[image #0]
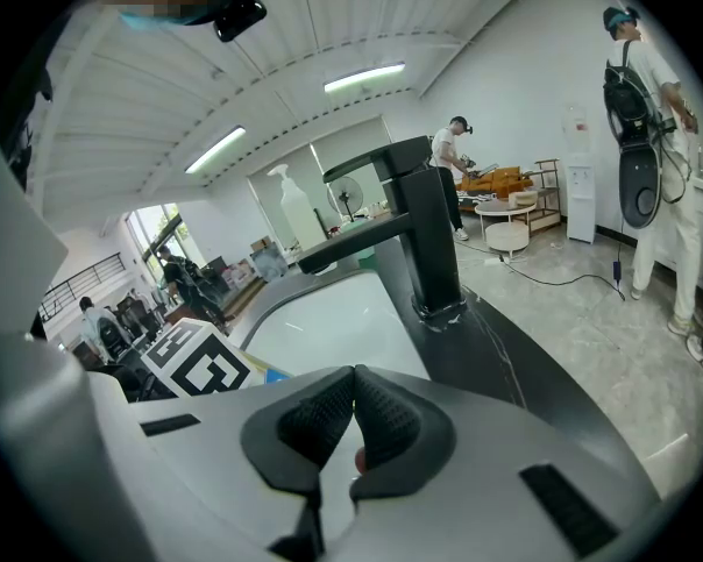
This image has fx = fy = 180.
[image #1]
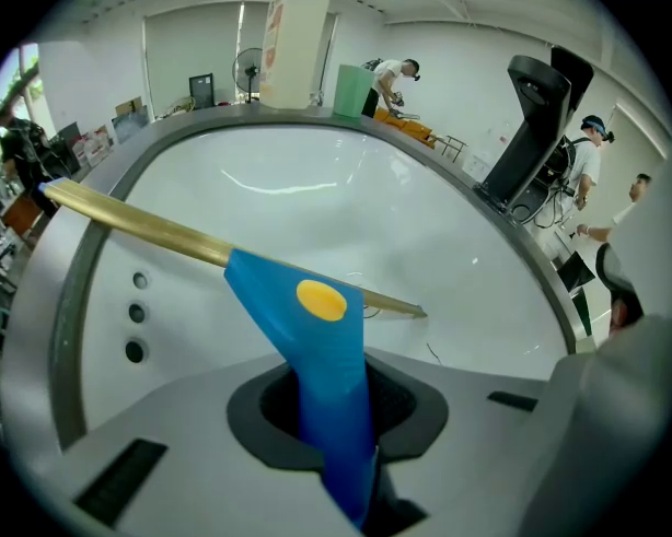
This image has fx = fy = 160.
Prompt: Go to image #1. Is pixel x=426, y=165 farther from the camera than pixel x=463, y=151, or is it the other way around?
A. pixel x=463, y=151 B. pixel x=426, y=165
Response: A. pixel x=463, y=151

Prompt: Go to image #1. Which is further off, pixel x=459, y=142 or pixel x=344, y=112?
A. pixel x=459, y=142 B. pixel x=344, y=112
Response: A. pixel x=459, y=142

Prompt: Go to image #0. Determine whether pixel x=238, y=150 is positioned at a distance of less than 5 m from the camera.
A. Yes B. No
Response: A. Yes

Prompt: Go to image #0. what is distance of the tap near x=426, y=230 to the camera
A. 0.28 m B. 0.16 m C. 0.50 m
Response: B. 0.16 m

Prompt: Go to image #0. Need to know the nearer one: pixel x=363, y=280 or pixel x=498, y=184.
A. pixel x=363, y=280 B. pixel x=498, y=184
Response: A. pixel x=363, y=280

